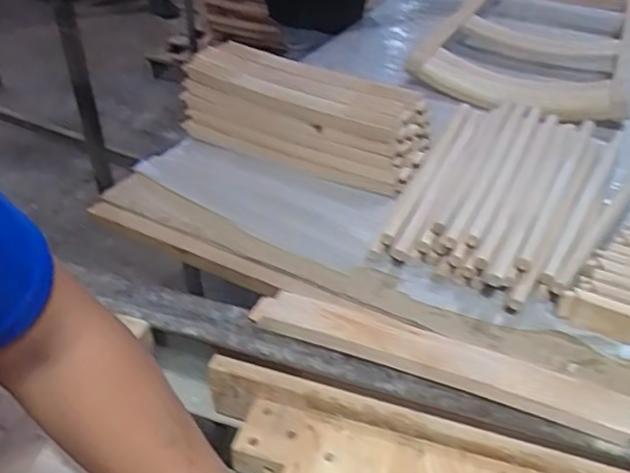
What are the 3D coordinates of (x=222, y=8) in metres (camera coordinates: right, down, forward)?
(-0.412, -1.013, 2.790)

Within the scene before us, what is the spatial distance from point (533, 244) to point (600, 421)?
0.275 metres

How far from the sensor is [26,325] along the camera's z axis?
352 millimetres

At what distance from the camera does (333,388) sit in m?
0.633

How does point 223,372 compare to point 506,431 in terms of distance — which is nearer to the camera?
point 506,431

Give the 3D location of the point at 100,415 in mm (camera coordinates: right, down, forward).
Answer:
(-137, 114, 395)

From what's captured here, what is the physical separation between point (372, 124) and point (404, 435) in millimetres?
480

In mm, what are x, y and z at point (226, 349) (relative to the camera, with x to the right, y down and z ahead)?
(-93, 120, 655)

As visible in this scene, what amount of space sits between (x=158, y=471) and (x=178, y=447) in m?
0.019

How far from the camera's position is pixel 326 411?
0.630 m

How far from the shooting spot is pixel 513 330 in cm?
74.5

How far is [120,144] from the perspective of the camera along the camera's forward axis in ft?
8.849

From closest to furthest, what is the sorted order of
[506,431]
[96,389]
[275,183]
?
1. [96,389]
2. [506,431]
3. [275,183]

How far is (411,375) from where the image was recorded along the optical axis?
61.2cm

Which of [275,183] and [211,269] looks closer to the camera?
[211,269]

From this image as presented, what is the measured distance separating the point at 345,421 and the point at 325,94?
569mm

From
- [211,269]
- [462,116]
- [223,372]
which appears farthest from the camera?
[462,116]

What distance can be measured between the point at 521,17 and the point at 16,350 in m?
1.571

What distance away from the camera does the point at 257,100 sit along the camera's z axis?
99.3 centimetres

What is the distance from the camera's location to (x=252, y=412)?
2.110 feet

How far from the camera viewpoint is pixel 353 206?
0.941 m

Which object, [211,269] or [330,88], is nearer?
[211,269]

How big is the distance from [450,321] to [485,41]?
81.4 centimetres
